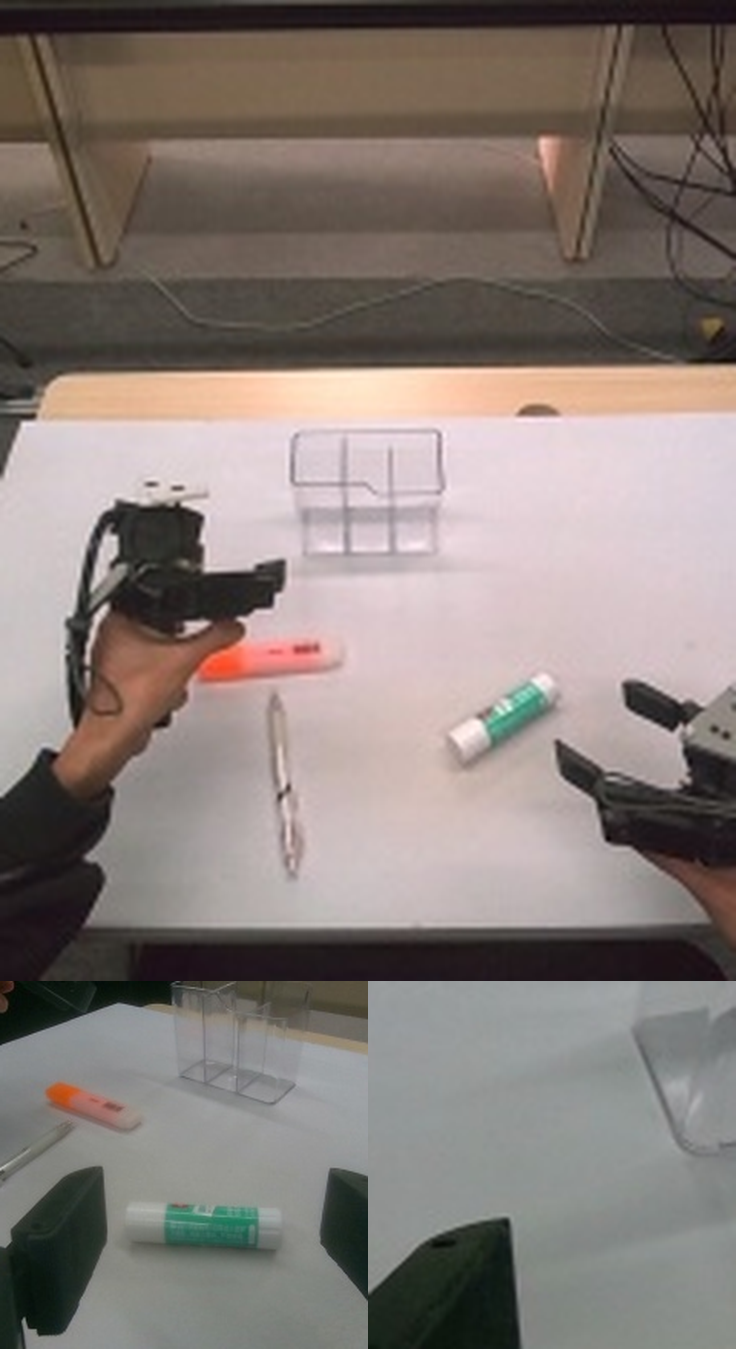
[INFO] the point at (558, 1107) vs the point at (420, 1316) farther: the point at (558, 1107)
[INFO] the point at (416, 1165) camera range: 9.1 inches
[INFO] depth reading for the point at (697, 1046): 7.9 inches
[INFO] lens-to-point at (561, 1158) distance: 9.1 inches
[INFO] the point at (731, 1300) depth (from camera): 8.1 inches
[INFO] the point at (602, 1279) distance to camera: 8.2 inches
